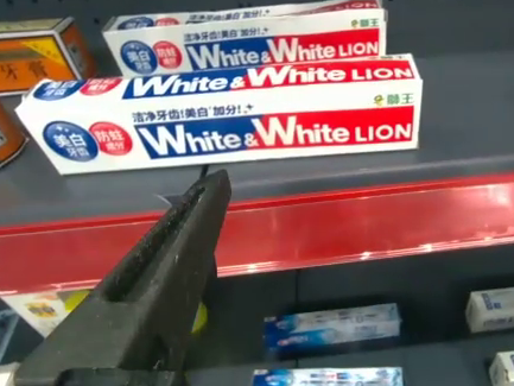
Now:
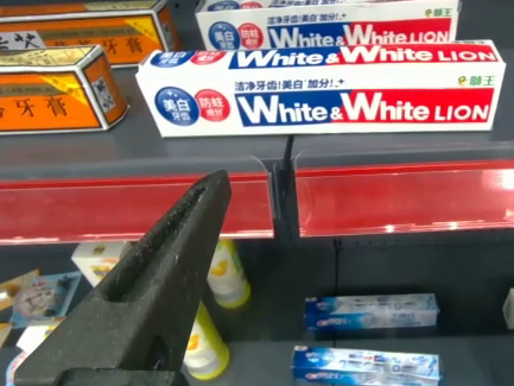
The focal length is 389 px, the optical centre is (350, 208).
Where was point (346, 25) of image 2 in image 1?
[269, 40]
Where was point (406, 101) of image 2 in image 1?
[323, 123]
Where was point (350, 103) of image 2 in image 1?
[264, 129]
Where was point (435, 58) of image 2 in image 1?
[348, 78]
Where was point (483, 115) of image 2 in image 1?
[407, 134]
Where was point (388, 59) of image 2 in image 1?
[298, 81]
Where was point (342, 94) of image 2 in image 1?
[253, 120]
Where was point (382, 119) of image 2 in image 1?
[301, 143]
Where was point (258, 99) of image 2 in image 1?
[161, 129]
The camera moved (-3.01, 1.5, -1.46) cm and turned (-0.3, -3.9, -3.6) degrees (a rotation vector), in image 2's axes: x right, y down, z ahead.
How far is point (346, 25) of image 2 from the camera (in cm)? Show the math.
In image 1: (269, 40)
Lens distortion: small
Corrected for the turn = (269, 40) rotated by (0.3, 3.9, 3.6) degrees = (307, 36)
Shift in x = 307 - 346 = -39 px
Pixels from centre = 307 - 350 = -43 px
Depth = (focal length · move right - pixels from centre · move ahead) / shift = (389 · (-3.01) - (-43) · (-1.46)) / (-39) = (-1170.89 - 62.78) / (-39) = -1233.67 / (-39) = 31.6 cm
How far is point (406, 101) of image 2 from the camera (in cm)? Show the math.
In image 1: (323, 123)
Lens distortion: small
Corrected for the turn = (323, 123) rotated by (0.3, 3.9, 3.6) degrees = (355, 120)
Shift in x = 355 - 406 = -51 px
Pixels from centre = 355 - 350 = 5 px
Depth = (focal length · move right - pixels from centre · move ahead) / shift = (389 · (-3.01) - 5 · (-1.46)) / (-51) = (-1170.89 - (-7.3)) / (-51) = -1163.59 / (-51) = 22.8 cm
